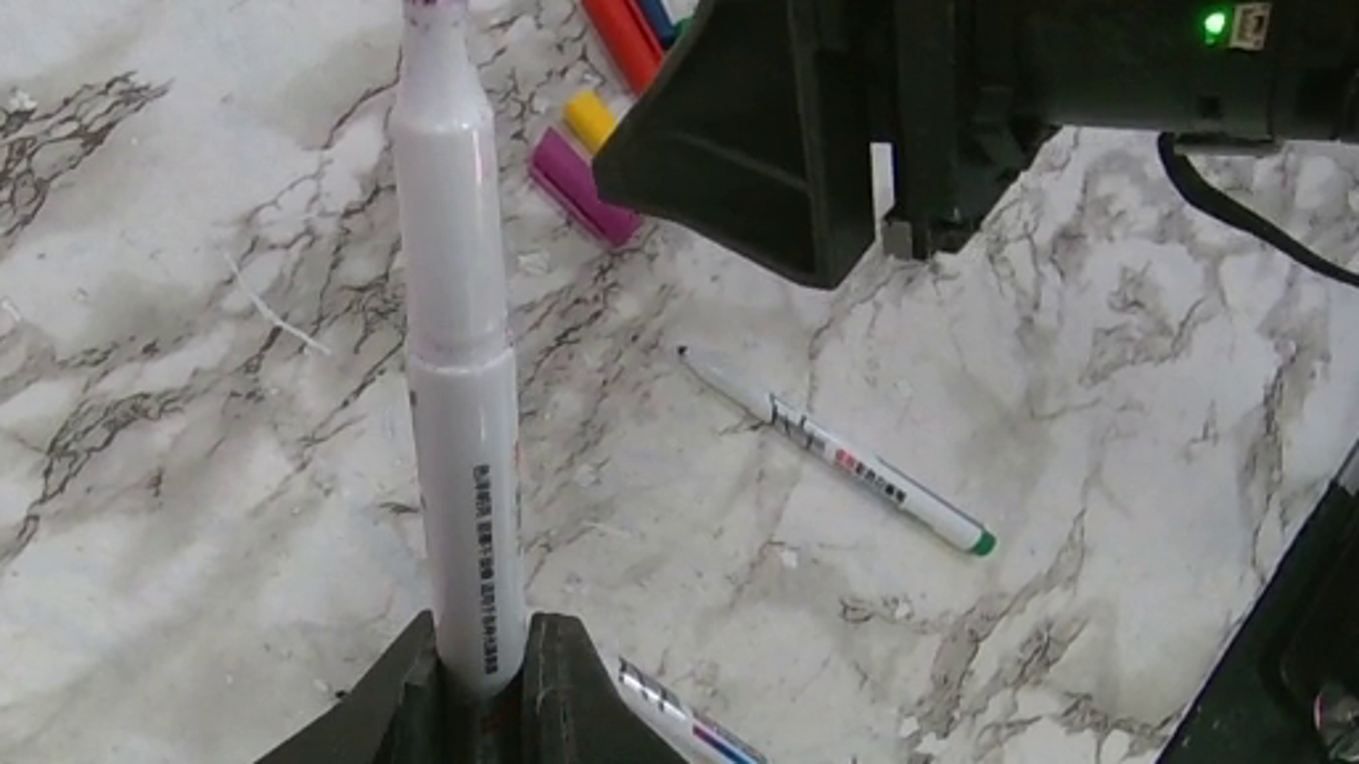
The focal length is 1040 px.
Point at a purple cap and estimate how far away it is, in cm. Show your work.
Pixel: (561, 170)
Endpoints: (538, 148), (630, 240)
Size in the image = √((630 − 538)² + (240 − 148)²) = 130 px
Physical size ≈ 4.0 cm
Depth = focal length × physical size ÷ size in the image = 1040 × 4.0 ÷ 130 = 32.0 cm
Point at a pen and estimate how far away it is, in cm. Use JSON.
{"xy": [831, 448], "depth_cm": 33.6}
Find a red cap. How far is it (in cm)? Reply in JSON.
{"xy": [606, 3], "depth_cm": 34.0}
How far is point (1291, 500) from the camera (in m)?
0.429
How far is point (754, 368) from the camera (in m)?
0.342
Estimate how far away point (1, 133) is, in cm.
27.0
